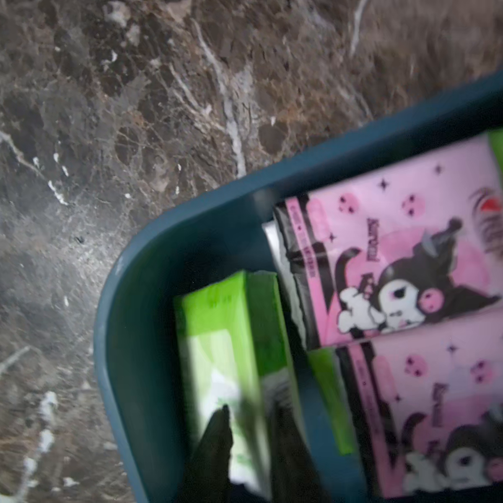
To make more packing room between the gripper and the half-hidden pink pack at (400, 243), which direction should the half-hidden pink pack be pushed, as seen from the camera, left or right? -> right
To tap the half-hidden pink pack on the edge farthest from the gripper, which edge should the gripper aim for, left or right as seen by the camera? -> right
